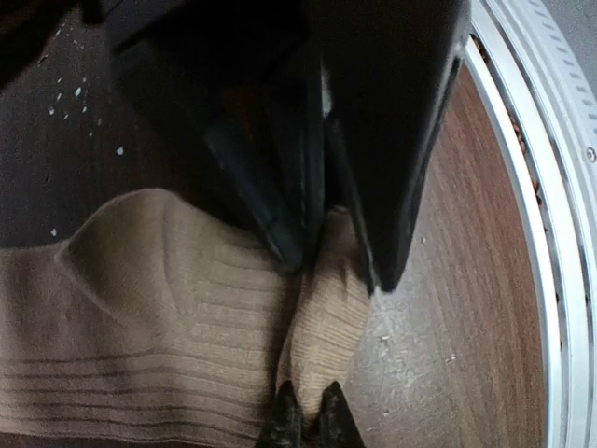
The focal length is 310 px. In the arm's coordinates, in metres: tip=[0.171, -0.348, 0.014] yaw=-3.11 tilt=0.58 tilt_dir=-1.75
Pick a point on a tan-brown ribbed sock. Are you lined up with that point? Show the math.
Tan-brown ribbed sock: at (144, 326)
Going straight down, the gripper lands at: (306, 386)
Error right in the image ≈ -0.056 m
Error up in the image ≈ 0.021 m
Image right, in the arm's axes = (cos(yaw), sin(yaw)) = (cos(-3.11), sin(-3.11)) = (-1.000, -0.032)
Image up, in the arm's axes = (-sin(yaw), cos(yaw)) = (0.032, -1.000)
Move = error right × image right + error up × image up = -0.056 × (-1.000, -0.032) + 0.021 × (0.032, -1.000) = (0.057, -0.019) m
Goal = tip + move = (0.171, -0.348) + (0.057, -0.019) = (0.228, -0.367) m
Length of the move = √(0.057² + (-0.019)²) = 0.060 m
Lined up (within 0.02 m)? 0.060 ≥ 0.02, so no
